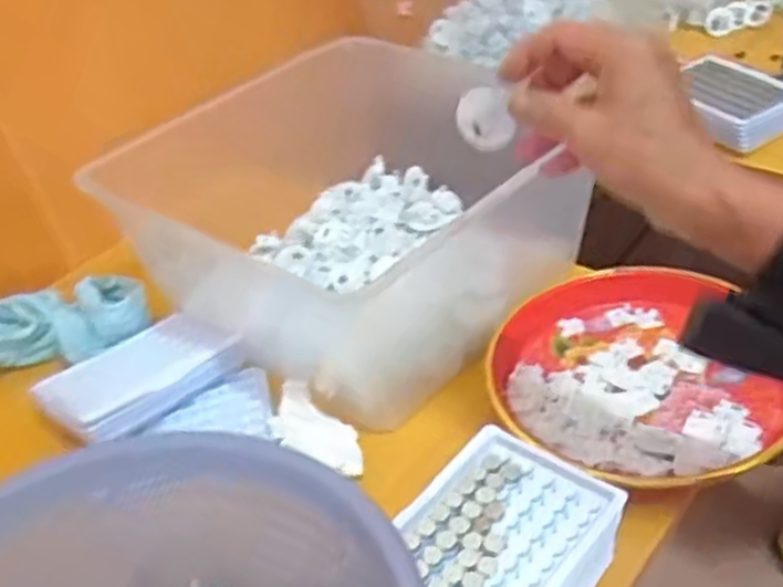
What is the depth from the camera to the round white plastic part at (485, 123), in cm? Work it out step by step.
Edge pixels: (485, 86), (485, 152)
Actual size across the view ≈ 3.6 cm
Size in the image = 152 - 86 = 66 px
Focal length ≈ 840 px
Distance from the camera = focal length * actual size / size in the image = 840 * 3.6 / 66 = 45.8 cm
